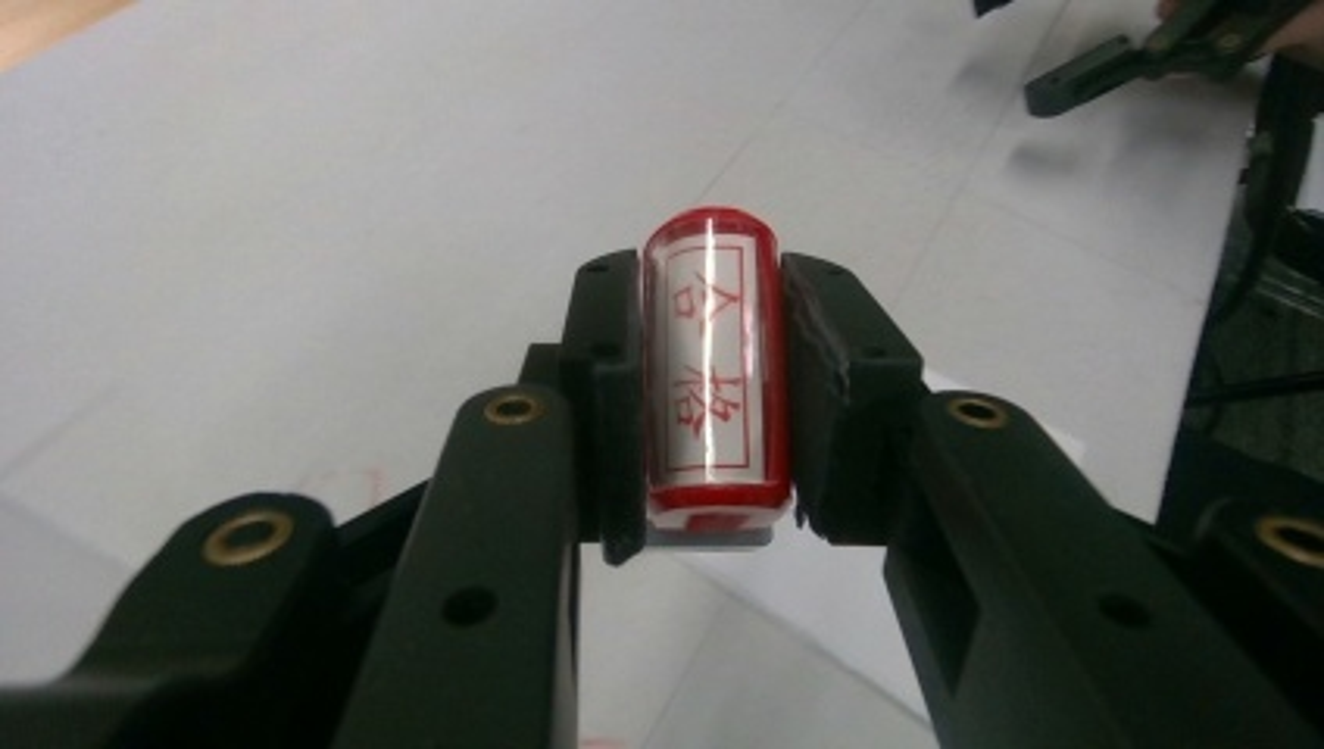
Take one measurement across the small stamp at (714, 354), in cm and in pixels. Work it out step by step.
True size ≈ 5.1 cm
Endpoints: (710, 207), (719, 528)
Size in pixels = √((719 − 710)² + (528 − 207)²) = 321 px
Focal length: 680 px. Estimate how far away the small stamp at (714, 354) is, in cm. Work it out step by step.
Depth = focal length × true size / size in pixels = 680 × 5.1 / 321 = 10.8 cm
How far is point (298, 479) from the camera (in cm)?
21.8
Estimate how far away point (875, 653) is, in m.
0.199
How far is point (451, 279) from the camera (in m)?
0.262
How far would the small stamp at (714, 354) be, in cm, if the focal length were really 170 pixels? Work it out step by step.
Depth = focal length × true size / size in pixels = 170 × 5.1 / 321 = 2.7 cm
